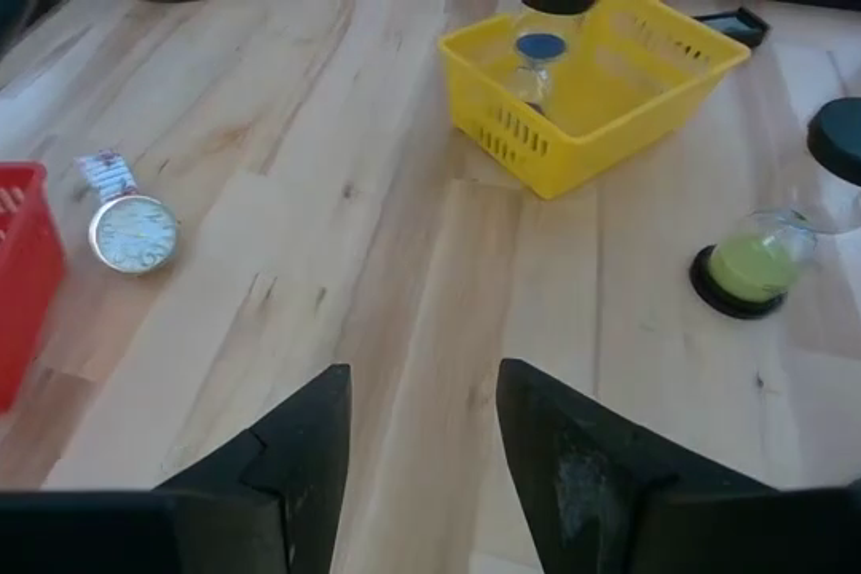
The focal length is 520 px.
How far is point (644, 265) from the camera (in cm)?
28.1
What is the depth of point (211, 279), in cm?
27.1
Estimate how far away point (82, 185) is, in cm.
30.9
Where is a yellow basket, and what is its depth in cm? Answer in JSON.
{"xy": [651, 61], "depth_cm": 34.0}
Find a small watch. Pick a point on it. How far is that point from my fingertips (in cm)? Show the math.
Where the fingertips would meet: pixel (430, 382), depth ≈ 11.0 cm
Small watch: pixel (133, 225), depth ≈ 26.1 cm
Ahead = object depth − fingertip depth = 26.1 − 11.0 = 15.1 cm
Right of the fingertips ≈ -13.7 cm
Down from the fingertips ≈ -5.3 cm
Total distance = √(ahead² + right² + down²) = √(15.1² + (-13.7)² + (-5.3)²) = 21.1 cm
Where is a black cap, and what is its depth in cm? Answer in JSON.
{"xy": [849, 126], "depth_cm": 19.5}
